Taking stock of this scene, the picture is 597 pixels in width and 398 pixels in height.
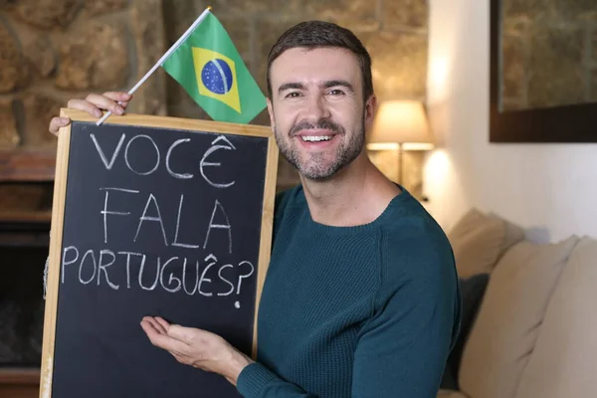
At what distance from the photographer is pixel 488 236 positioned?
2098 millimetres

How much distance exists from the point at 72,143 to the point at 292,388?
666 millimetres

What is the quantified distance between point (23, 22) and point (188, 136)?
82.3 inches

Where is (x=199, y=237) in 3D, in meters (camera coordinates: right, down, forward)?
(-0.21, 0.08, 1.30)

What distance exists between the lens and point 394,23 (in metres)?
3.33

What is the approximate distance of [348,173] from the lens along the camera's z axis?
42.3 inches

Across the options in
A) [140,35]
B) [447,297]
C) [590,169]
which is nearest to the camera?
[447,297]

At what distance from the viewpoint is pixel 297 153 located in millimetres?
1065

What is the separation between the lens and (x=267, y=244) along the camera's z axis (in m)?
1.30

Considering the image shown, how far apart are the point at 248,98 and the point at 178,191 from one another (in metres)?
0.26

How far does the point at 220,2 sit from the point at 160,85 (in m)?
0.57

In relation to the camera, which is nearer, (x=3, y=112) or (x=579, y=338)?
(x=579, y=338)

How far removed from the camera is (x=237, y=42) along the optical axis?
3.19 meters

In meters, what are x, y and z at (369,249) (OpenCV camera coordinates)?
(0.12, 0.08, 1.01)

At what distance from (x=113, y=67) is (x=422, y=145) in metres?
1.60

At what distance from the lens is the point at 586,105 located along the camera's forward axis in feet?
5.67

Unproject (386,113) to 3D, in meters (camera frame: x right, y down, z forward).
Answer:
(0.45, -0.44, 3.12)

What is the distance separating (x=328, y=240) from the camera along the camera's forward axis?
1090mm

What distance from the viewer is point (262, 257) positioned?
1.29 m

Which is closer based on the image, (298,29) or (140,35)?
(298,29)

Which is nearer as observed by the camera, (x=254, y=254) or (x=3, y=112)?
(x=254, y=254)

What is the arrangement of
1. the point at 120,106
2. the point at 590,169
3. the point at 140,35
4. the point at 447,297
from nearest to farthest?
the point at 447,297 < the point at 120,106 < the point at 590,169 < the point at 140,35

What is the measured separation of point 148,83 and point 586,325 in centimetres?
224
